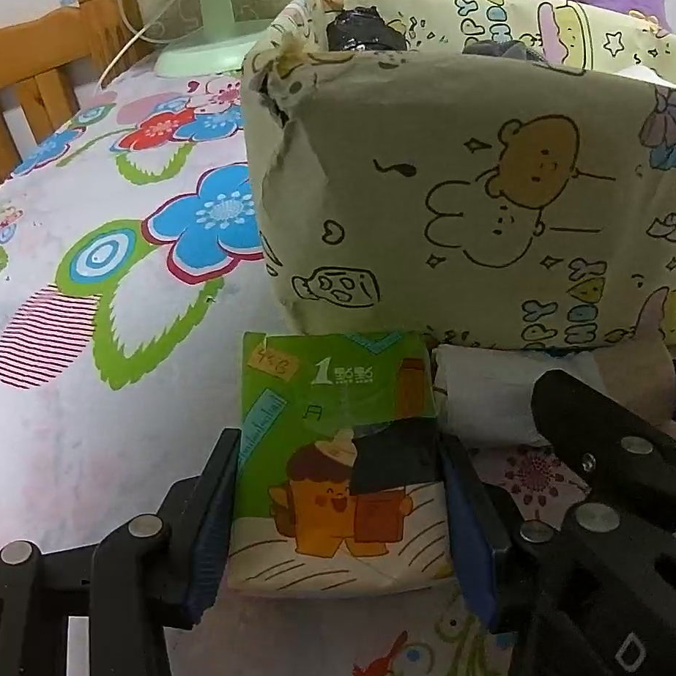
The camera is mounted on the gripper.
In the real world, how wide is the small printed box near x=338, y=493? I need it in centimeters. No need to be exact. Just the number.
5
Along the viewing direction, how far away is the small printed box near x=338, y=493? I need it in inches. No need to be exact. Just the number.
4
